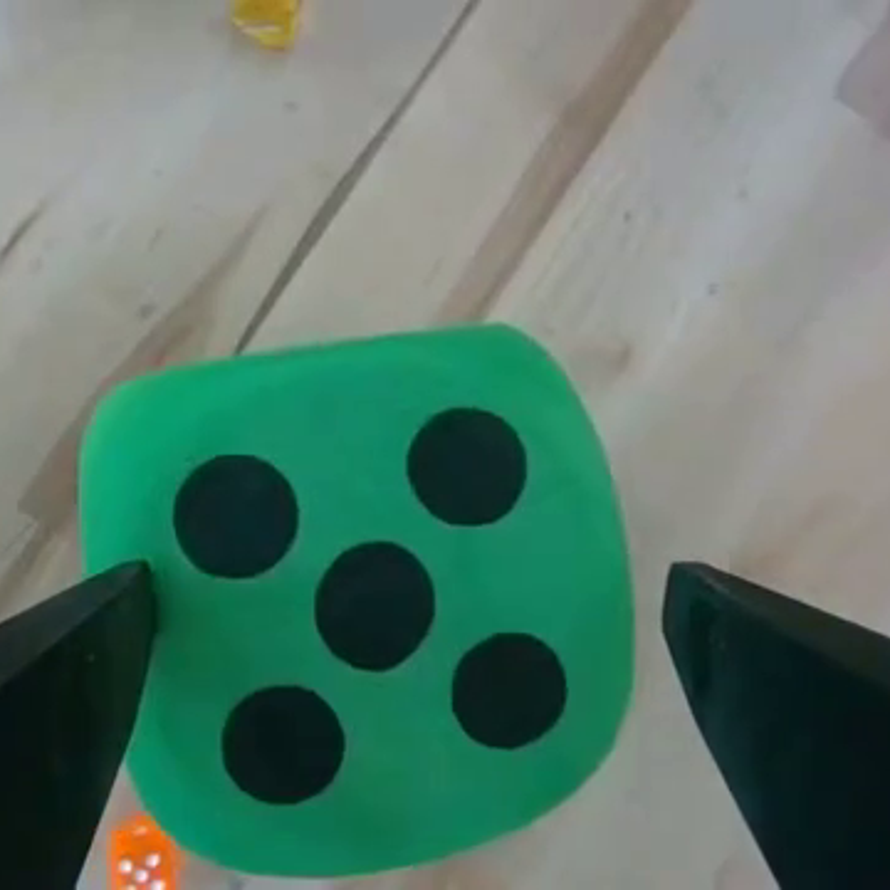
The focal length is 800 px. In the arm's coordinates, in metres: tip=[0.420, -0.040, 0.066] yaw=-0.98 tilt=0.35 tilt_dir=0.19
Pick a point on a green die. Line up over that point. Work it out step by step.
Green die: pixel (352, 490)
Where the gripper would land: (414, 591)
Gap right in the picture ≈ -0.009 m
Gap up in the picture ≈ 0.014 m
Picture right, in the arm's axes = (cos(yaw), sin(yaw)) = (cos(-0.98), sin(-0.98)) = (0.557, -0.830)
Picture up, in the arm's axes = (-sin(yaw), cos(yaw)) = (0.830, 0.557)
Move = gap right * picture right + gap up * picture up = -0.009 * (0.557, -0.830) + 0.014 * (0.830, 0.557) = (0.007, 0.015) m
New position = tip + move = (0.420, -0.040) + (0.007, 0.015) = (0.427, -0.025) m
Length of the move = sqrt(0.007^2 + 0.015^2) = 0.017 m
Lined up to begin with (within 0.02 m)? 0.017 < 0.02, so yes
